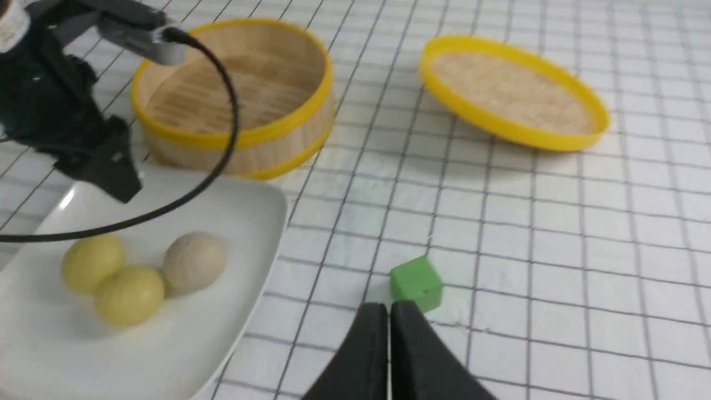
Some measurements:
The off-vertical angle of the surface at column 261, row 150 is 0°.
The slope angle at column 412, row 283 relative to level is 2°.
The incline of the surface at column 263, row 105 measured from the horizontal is 5°.
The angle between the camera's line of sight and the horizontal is 48°.
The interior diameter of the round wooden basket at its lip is 20.5 centimeters.
